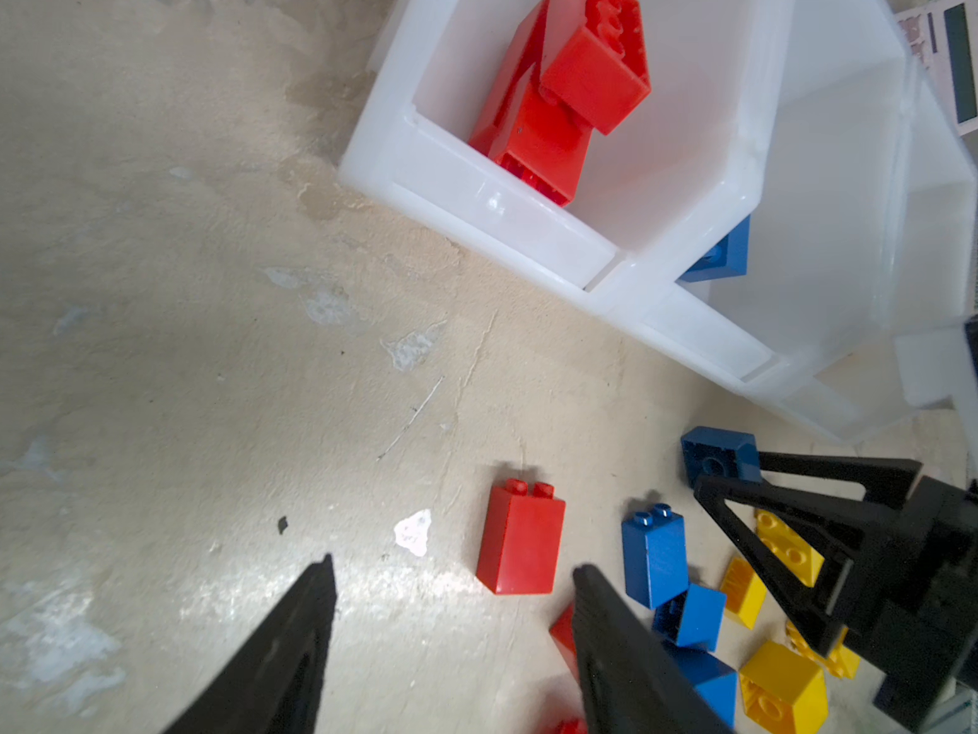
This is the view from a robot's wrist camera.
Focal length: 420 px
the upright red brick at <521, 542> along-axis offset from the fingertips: 7 cm
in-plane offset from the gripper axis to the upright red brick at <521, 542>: right by 3 cm, down by 6 cm
